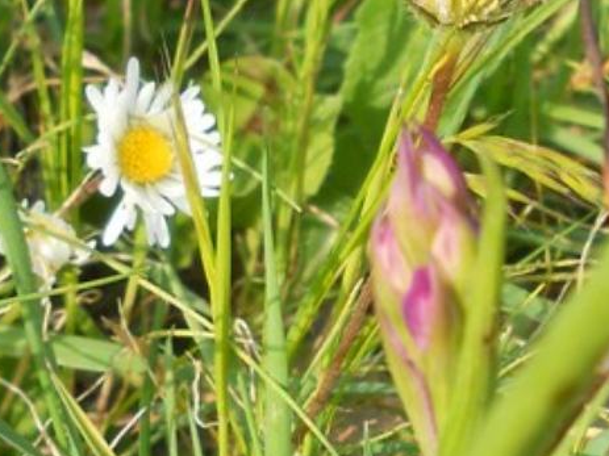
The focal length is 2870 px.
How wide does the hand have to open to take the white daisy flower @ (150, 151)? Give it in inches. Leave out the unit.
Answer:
1.0
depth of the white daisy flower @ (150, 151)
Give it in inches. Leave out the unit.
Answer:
14.9
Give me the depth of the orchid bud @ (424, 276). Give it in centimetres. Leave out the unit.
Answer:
27.5
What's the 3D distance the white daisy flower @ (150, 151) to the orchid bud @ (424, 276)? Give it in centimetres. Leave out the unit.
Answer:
11.2
